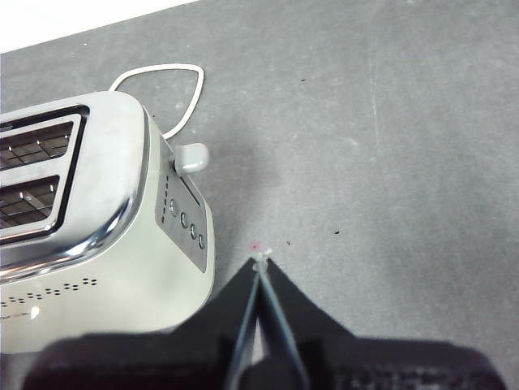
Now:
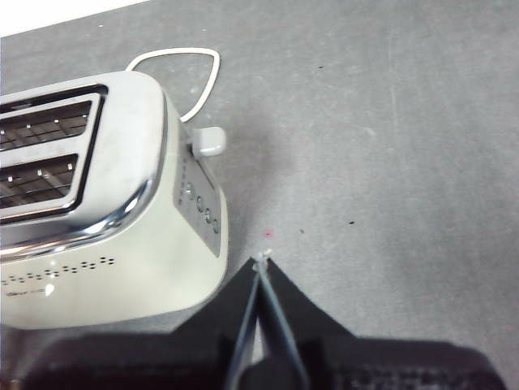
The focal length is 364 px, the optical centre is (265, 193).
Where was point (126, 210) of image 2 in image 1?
[108, 230]
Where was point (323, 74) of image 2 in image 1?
[306, 87]
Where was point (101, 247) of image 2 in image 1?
[84, 268]
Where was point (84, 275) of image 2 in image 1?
[68, 297]
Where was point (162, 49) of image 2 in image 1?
[147, 66]
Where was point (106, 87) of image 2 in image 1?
[87, 107]
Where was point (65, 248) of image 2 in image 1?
[48, 270]
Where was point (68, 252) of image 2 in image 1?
[51, 274]
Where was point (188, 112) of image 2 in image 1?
[173, 127]
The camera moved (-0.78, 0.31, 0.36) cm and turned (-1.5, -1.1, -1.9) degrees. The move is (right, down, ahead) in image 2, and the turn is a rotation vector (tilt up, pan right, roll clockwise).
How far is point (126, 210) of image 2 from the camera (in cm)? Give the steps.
Same point in image 1: (108, 230)
Lens distortion: small
Without the rotation = (108, 230) rotated by (1.5, 1.1, 1.9) degrees = (116, 215)
Parallax in x = 116 - 126 = -10 px
Pixels from centre = 116 - 265 = -149 px
Depth = (focal length * move right - pixels from centre * move ahead) / parallax = (364 * (-0.78) - (-149) * 0.36) / (-10) = (-283.92 - (-53.64)) / (-10) = -230.28 / (-10) = 23.0 cm
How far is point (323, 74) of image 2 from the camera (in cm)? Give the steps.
Same point in image 1: (306, 87)
Lens distortion: small
Without the rotation = (306, 87) rotated by (1.5, 1.1, 1.9) degrees = (317, 78)
Parallax in x = 317 - 323 = -6 px, too small to triangulate
Depth by eye: about 49.8 cm
